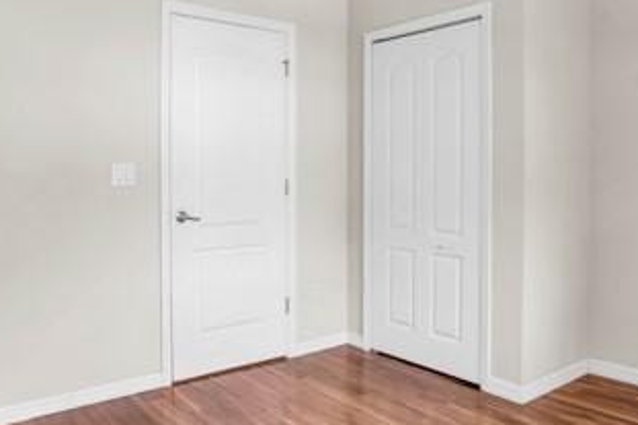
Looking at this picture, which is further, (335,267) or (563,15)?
(335,267)

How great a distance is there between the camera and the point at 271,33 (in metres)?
3.87

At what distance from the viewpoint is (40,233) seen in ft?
10.3

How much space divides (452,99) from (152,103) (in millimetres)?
1742

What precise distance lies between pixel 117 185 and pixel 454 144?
1.93m

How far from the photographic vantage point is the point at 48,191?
314cm

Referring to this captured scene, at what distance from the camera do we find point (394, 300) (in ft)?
12.9

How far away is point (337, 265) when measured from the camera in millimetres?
4269

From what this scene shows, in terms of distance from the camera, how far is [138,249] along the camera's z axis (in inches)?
135

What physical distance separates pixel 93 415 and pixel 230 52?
7.15 feet

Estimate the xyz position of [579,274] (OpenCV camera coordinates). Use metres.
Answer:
(1.58, 0.37, 3.50)

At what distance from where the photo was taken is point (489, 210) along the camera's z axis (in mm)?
3307

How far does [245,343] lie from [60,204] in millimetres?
1403

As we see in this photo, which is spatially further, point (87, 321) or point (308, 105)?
point (308, 105)

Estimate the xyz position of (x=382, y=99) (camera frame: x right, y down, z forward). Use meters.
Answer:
(0.44, -0.76, 3.96)

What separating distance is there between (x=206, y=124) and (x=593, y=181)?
2402 mm

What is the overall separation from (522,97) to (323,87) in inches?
59.0

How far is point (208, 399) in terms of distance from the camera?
11.0 ft

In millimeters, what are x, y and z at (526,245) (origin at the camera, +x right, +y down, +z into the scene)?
(1134, 177, 3164)

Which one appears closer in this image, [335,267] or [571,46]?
[571,46]

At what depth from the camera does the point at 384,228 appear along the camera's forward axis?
157 inches
